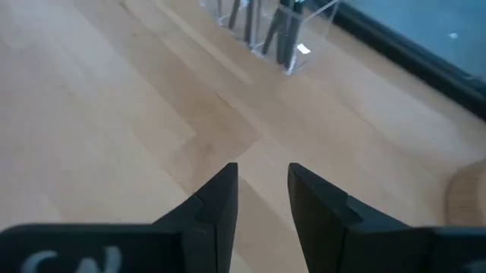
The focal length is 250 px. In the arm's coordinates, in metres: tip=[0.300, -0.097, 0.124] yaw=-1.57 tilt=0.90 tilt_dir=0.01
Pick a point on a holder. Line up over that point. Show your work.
Holder: pixel (281, 27)
Where the gripper would land: (256, 232)
Offset right in the image ≈ 0.030 m
Offset up in the image ≈ 0.202 m
Image right, in the arm's axes = (cos(yaw), sin(yaw)) = (cos(-1.57), sin(-1.57)) = (0.001, -1.000)
Image up, in the arm's axes = (-sin(yaw), cos(yaw)) = (1.000, 0.001)
Move = offset right · image right + offset up · image up = 0.030 · (0.001, -1.000) + 0.202 · (1.000, 0.001) = (0.202, -0.030) m
Target = tip + move = (0.300, -0.097) + (0.202, -0.030) = (0.502, -0.127) m
Length of the move = √(0.202² + (-0.030)²) = 0.204 m
Lined up to begin with (within 0.02 m)? 0.204 ≥ 0.02, so no
